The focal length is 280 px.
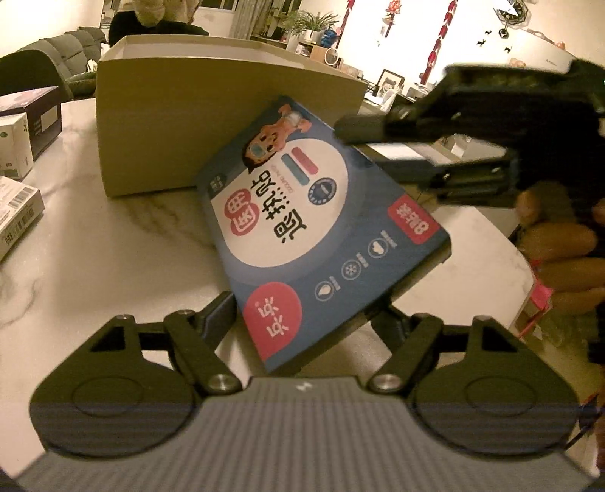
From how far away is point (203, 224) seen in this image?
225 millimetres

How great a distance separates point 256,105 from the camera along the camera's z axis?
205 mm

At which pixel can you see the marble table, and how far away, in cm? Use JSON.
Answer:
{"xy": [114, 242], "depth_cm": 18.0}

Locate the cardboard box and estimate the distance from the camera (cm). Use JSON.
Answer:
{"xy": [212, 121], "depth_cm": 19.8}

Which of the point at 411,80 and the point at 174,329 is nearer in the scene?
the point at 174,329

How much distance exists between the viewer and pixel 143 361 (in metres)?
0.06

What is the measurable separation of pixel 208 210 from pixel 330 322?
11.8 centimetres

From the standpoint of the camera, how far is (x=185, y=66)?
0.15 meters

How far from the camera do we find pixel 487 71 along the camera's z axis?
82 millimetres

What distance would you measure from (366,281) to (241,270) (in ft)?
0.23

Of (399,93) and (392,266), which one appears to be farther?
(399,93)

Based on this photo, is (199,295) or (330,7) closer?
(199,295)

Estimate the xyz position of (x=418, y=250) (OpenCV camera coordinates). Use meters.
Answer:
(0.047, 0.005, 0.110)

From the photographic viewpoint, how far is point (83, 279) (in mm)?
148

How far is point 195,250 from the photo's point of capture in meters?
0.20

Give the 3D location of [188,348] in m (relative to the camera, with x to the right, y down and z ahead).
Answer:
(-0.035, 0.033, 0.075)

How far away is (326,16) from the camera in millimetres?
2859

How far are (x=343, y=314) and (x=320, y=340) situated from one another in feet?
0.05

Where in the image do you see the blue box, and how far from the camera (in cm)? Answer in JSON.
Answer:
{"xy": [321, 227], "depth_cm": 13.8}

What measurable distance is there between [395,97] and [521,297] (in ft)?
7.11
